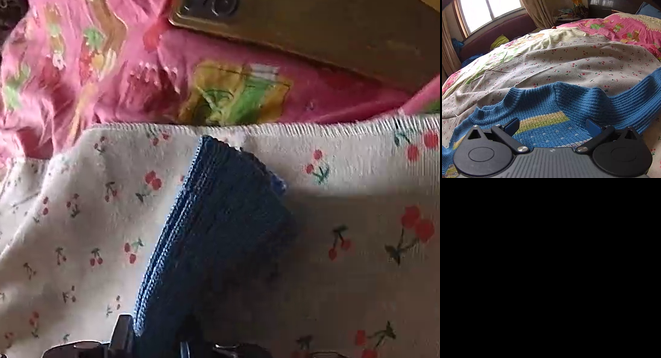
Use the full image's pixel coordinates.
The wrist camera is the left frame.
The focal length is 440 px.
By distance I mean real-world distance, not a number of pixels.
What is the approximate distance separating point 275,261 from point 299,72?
87 mm

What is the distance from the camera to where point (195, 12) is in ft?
0.769

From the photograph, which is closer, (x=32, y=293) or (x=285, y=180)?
(x=285, y=180)

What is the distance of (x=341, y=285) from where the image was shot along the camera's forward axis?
0.141 metres

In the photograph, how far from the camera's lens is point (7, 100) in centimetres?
58.4

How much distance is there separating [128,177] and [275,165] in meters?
0.102

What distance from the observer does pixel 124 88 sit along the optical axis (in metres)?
0.276

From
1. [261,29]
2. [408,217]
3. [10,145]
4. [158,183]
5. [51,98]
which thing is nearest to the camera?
[408,217]

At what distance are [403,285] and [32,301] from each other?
0.237 meters

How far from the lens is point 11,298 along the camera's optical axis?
0.277 metres

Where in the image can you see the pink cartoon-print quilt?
[131, 52]

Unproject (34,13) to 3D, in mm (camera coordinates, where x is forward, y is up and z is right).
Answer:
(521, 219, -232)

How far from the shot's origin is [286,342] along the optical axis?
0.149m

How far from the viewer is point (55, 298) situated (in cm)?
26.4

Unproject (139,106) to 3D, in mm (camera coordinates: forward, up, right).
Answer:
(253, 42, -45)

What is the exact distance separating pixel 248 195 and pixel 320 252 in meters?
0.042

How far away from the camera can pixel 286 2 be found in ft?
0.664

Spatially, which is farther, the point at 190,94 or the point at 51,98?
the point at 51,98
